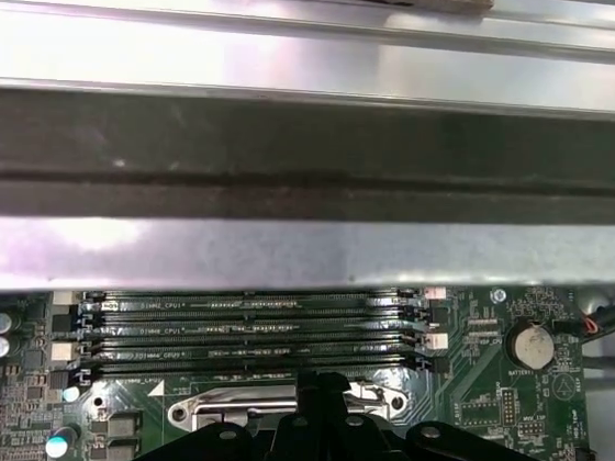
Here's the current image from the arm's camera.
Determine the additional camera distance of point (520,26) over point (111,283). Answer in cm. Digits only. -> 21.6
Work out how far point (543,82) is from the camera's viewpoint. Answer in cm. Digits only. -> 25.5
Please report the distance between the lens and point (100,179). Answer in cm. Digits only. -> 3.9
